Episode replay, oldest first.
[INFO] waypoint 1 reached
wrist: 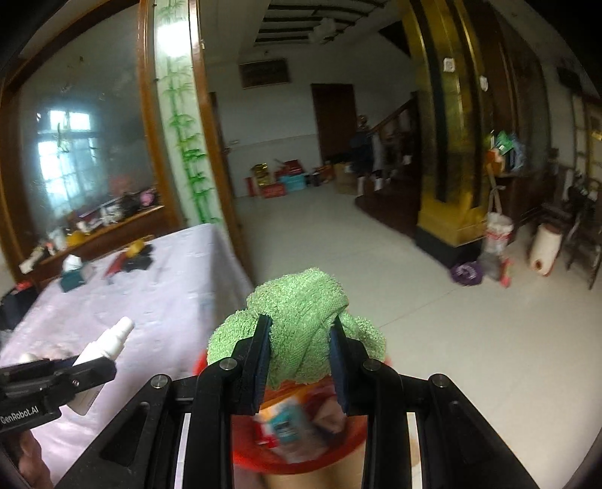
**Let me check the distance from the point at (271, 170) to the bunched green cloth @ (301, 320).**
4.480 m

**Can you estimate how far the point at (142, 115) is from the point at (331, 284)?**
1.080 m

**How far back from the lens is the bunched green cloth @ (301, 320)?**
0.110 m

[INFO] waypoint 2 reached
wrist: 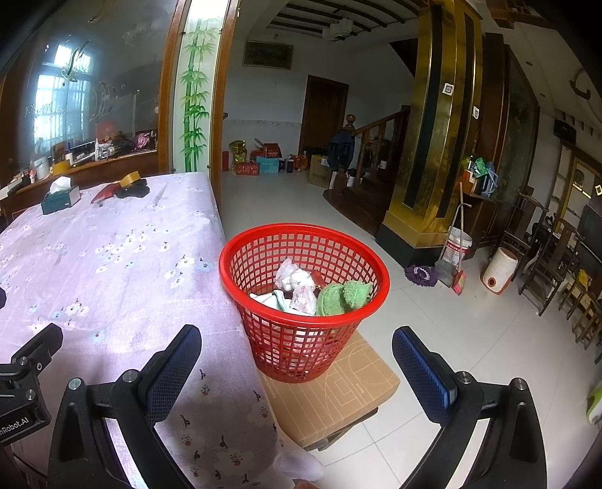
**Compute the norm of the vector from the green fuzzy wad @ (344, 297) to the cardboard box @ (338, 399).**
0.168 m

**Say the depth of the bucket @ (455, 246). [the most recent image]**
1.722 m

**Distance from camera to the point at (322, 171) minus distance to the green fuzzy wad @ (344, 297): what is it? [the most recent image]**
3.118 m

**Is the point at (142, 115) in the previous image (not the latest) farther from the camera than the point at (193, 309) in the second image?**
yes

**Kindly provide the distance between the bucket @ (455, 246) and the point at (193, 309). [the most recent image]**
2.156 m

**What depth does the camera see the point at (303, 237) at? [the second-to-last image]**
2.374 m

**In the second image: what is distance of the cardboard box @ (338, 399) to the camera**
0.300 m

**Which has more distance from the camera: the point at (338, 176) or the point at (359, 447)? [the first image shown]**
the point at (338, 176)

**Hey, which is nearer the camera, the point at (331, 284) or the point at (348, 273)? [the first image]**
the point at (331, 284)

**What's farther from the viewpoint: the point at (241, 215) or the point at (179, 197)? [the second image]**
the point at (241, 215)

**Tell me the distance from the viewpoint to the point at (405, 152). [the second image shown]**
1.608 m

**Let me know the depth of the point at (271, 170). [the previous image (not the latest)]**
4.200 m

